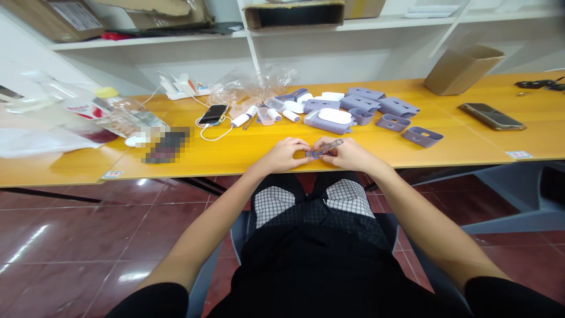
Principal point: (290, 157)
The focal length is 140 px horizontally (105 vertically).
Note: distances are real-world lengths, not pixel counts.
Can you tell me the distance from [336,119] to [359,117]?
0.097m

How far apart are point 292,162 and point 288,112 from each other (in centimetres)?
26.2

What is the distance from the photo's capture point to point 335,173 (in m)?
0.619

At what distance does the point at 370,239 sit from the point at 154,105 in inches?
38.76

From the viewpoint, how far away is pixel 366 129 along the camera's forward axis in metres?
0.428

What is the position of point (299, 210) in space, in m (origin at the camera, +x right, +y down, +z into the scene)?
(0.027, 0.210, 0.421)

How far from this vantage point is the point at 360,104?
46.8cm

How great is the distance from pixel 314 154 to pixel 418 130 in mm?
307

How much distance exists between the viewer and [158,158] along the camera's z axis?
0.401 meters

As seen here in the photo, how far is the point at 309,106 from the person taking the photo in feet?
1.540

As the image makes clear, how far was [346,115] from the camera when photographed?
1.283ft

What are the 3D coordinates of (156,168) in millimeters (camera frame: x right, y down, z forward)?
(-355, 40, 376)

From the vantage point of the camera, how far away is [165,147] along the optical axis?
1.358 feet

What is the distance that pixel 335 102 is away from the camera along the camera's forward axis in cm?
47.4

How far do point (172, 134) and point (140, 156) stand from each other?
0.110m

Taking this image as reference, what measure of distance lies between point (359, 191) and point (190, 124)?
26.47 inches

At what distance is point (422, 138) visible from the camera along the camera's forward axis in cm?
36.4

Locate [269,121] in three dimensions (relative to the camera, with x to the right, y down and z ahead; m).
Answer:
(-0.067, -0.154, 0.460)
